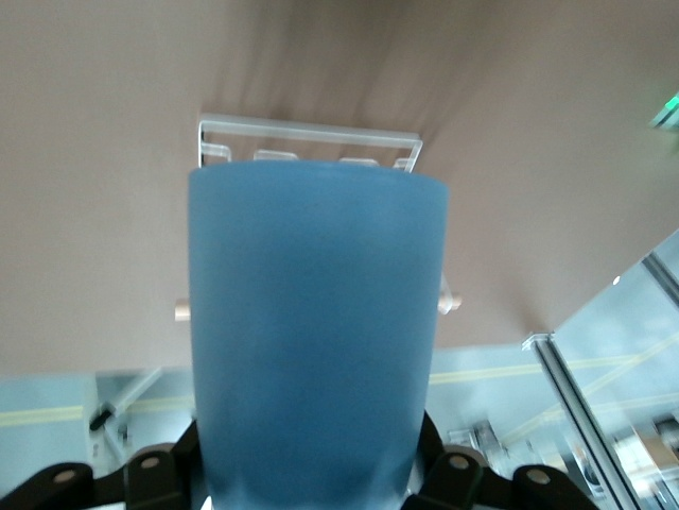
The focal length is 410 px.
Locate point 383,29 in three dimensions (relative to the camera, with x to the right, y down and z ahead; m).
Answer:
(0.034, -0.192, 0.340)

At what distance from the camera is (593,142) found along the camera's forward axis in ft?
1.61

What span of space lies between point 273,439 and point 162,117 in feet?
1.13

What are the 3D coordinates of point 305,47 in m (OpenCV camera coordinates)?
(-0.031, -0.176, 0.339)

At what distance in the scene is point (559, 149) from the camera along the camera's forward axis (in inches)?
19.18

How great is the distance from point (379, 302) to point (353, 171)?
0.098ft

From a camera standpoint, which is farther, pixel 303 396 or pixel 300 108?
pixel 300 108

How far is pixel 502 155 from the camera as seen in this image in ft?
1.57

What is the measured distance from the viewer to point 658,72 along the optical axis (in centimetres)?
42.8

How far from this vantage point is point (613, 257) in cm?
72.5

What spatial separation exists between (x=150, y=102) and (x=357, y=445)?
1.152 ft

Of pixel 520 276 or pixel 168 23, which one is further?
pixel 520 276

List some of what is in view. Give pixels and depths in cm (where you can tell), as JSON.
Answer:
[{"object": "light-blue cup", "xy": [317, 330], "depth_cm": 9.1}, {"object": "clear wire rack", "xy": [308, 136]}]

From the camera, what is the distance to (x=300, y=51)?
341mm

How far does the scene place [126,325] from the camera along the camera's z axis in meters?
0.60

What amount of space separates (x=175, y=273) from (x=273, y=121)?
10.01 inches

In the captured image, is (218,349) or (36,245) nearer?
(218,349)

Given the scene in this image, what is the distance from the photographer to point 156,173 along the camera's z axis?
40.6 cm
